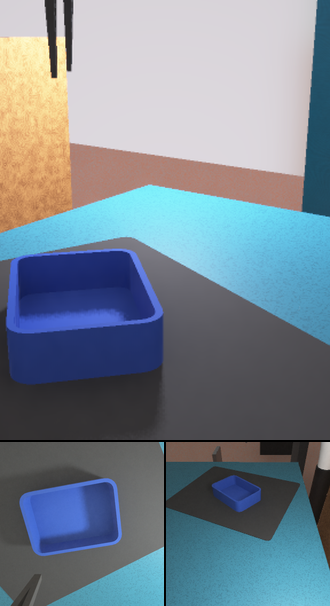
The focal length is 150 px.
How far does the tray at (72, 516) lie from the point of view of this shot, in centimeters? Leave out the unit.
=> 32.7
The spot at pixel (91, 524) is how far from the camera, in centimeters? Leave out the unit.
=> 33.4
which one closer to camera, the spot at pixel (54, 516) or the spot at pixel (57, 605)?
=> spot at pixel (54, 516)
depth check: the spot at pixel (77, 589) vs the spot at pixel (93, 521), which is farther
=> spot at pixel (77, 589)
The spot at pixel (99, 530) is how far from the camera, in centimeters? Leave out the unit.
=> 33.8
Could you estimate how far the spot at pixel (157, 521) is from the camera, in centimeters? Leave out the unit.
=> 33.8
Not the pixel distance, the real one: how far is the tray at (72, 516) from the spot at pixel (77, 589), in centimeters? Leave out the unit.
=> 19.5
